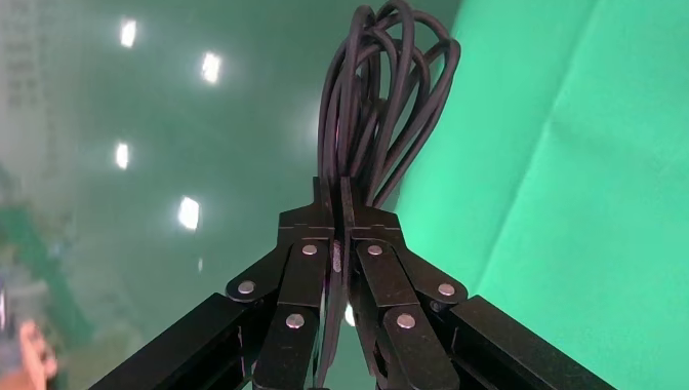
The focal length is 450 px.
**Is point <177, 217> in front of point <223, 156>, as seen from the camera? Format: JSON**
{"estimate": false}

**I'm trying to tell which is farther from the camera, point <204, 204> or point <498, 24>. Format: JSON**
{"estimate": "point <204, 204>"}

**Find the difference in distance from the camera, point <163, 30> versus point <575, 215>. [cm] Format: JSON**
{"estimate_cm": 31.1}

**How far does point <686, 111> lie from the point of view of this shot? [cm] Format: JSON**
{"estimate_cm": 35.5}

